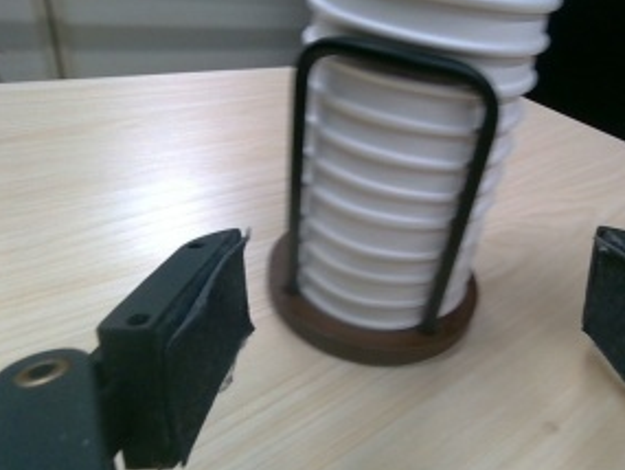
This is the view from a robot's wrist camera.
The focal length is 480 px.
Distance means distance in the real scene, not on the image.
> How far from the point at (58, 297) is the point at (389, 400)?
The segment joining the point at (389, 400) and the point at (58, 297) has a length of 15.3 cm.
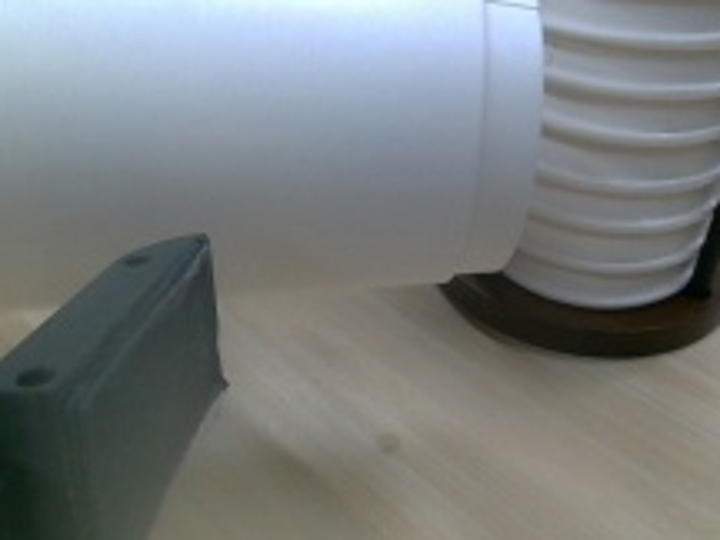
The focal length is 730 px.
> How far from the point at (711, 531) is the point at (168, 65)?
The segment joining the point at (168, 65) and the point at (711, 531) has a length of 15.2 cm.
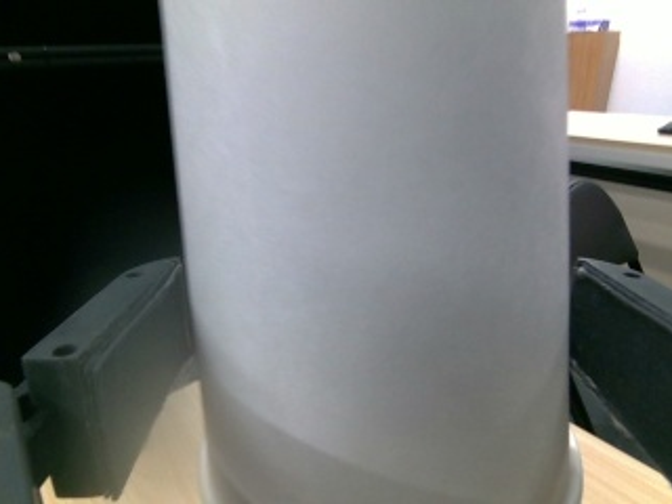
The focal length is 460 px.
> How far from the point at (19, 238) is the point at (618, 61)?
The segment joining the point at (618, 61) and the point at (19, 238) has a length of 436.0 cm.
